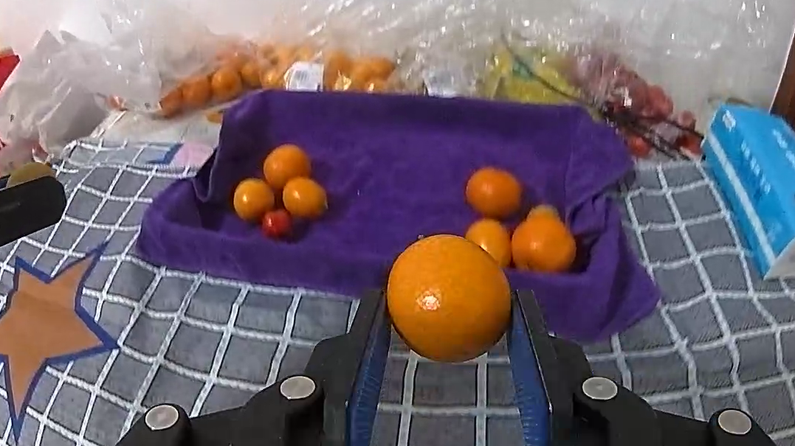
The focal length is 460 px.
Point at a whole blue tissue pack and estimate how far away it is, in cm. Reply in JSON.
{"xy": [794, 225], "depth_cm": 25.9}
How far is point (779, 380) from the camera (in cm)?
22.2
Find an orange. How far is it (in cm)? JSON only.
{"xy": [446, 289], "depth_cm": 10.6}
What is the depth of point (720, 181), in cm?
36.0
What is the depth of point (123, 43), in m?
0.364
